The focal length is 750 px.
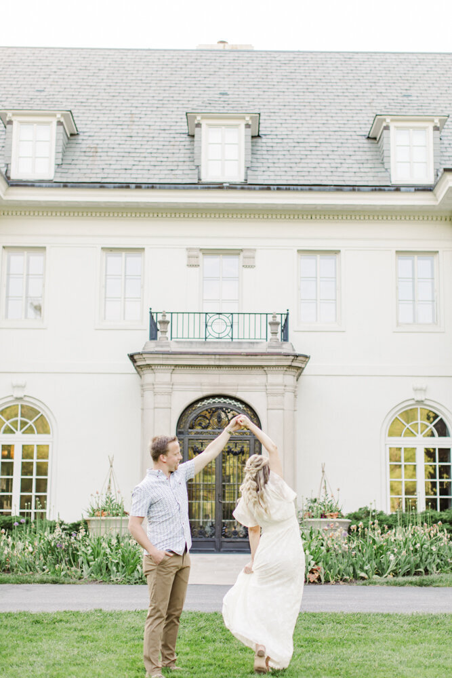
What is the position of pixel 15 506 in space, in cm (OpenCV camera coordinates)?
(-436, 347, 1545)

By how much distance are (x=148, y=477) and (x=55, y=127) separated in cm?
1266

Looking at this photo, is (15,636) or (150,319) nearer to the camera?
(15,636)

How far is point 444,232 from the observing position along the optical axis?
645 inches

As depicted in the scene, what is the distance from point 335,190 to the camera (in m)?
16.1

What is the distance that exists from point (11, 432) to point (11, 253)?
3916 millimetres

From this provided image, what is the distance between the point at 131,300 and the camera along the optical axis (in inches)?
640

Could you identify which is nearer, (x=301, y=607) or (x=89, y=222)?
(x=301, y=607)

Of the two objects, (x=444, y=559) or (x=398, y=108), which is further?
(x=398, y=108)

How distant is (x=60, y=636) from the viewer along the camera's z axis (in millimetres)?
7281

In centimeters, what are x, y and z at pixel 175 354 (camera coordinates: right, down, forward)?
(-97, 31, 1441)

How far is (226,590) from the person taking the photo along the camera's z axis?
10695mm

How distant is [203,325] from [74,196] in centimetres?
392

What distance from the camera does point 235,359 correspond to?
14.5 meters

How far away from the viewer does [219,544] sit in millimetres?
14484

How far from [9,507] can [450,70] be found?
15690mm

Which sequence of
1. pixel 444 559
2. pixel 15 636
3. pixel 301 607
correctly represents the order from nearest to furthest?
1. pixel 15 636
2. pixel 301 607
3. pixel 444 559

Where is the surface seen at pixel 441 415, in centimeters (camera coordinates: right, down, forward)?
(459, 163, 1591)

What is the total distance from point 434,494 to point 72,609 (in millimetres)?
9267

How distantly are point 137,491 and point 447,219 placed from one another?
12.5m

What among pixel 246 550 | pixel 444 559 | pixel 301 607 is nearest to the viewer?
pixel 301 607

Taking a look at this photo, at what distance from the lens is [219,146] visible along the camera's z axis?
1691 centimetres

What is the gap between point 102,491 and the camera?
50.3 feet
